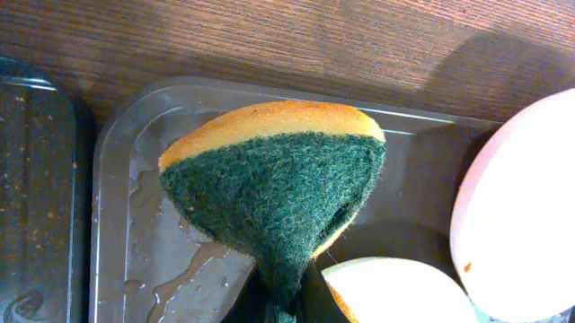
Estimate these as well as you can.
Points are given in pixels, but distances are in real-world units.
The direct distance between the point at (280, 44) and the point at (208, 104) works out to 5.7 centimetres.
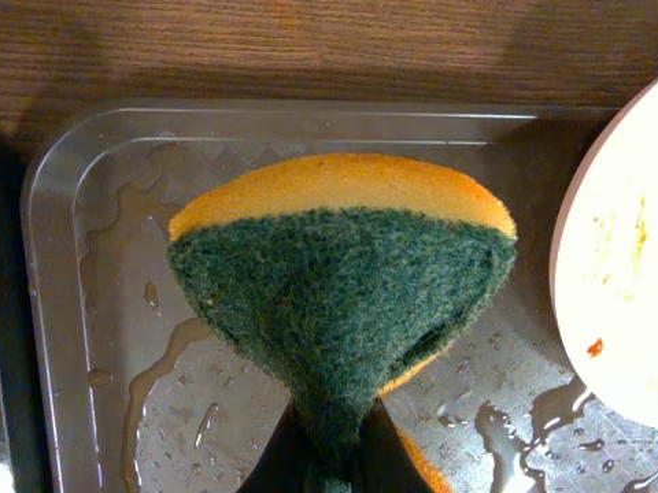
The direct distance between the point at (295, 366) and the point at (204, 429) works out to 16.9 centimetres.
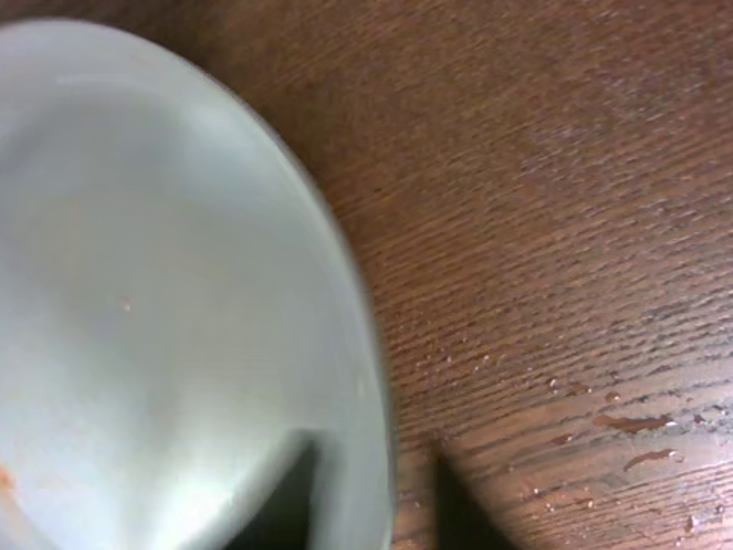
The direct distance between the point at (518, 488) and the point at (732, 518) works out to 5.4 centimetres.
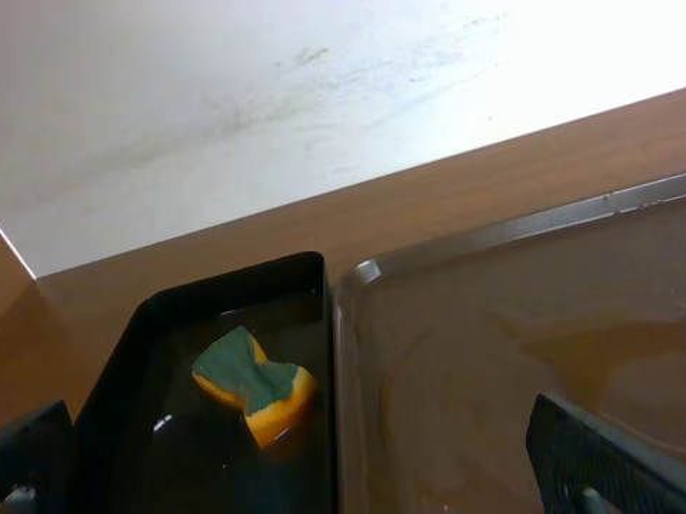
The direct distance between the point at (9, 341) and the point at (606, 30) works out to 79.0 centimetres.
